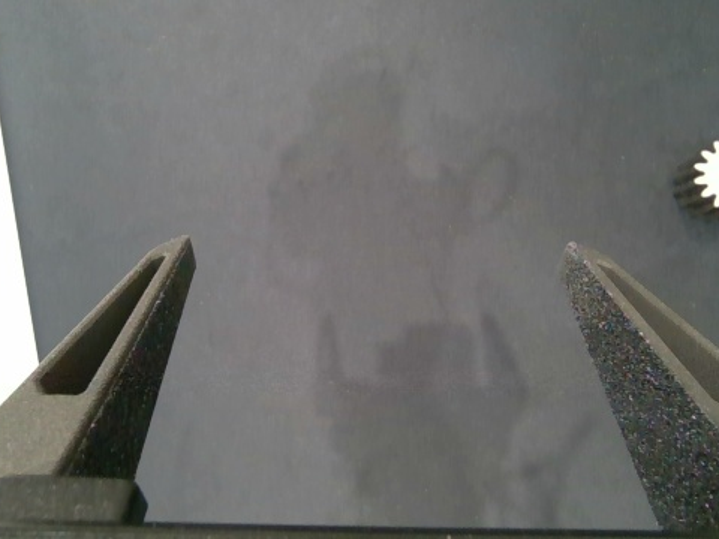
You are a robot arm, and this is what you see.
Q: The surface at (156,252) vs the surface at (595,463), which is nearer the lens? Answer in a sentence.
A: The surface at (156,252) is nearer.
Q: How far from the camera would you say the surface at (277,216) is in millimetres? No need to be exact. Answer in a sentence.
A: The depth is 333 millimeters.
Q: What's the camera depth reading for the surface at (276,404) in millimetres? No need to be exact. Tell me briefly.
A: About 322 millimeters.
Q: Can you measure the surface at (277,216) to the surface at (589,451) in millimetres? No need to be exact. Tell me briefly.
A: About 246 millimeters apart.
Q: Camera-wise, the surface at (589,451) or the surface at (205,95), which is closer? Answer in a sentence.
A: It's the surface at (589,451).
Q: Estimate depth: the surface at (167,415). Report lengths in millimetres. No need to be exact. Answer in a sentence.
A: It's 329 millimeters away.
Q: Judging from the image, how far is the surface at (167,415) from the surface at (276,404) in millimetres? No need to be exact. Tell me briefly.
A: About 79 millimeters.
